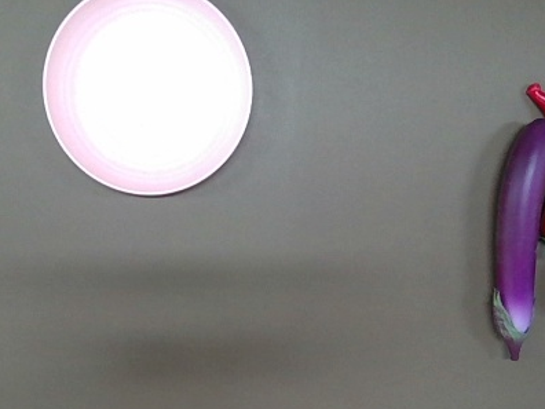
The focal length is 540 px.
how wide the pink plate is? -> That'd be about 19.8 centimeters.
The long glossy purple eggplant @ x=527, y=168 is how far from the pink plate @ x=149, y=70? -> It comes to 38.2 centimeters.
